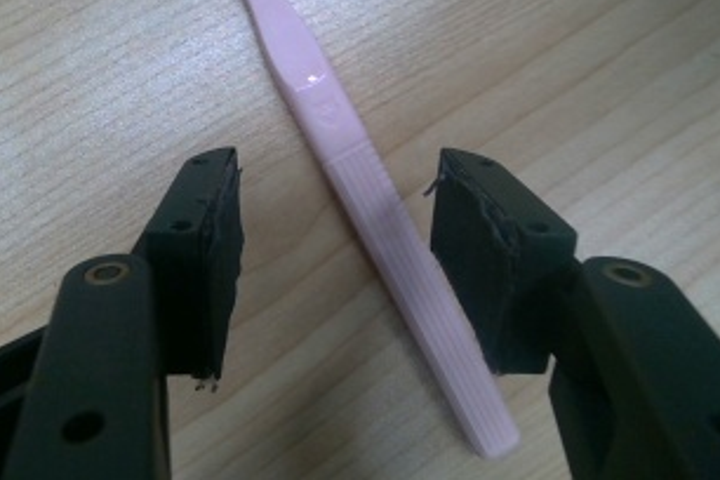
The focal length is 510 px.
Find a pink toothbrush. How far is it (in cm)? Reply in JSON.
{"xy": [304, 74], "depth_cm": 11.7}
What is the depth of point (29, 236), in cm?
11.3
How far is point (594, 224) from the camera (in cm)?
13.2
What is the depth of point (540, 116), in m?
0.128
